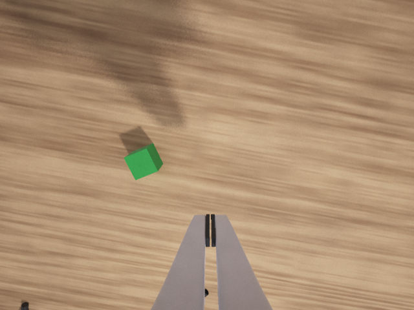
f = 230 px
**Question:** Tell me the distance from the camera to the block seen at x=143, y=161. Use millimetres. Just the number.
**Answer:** 177

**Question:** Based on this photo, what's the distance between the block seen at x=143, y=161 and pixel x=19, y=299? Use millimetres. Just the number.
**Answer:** 215

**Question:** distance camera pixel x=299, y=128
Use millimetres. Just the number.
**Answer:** 186

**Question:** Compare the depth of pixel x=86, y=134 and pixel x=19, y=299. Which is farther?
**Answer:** pixel x=19, y=299

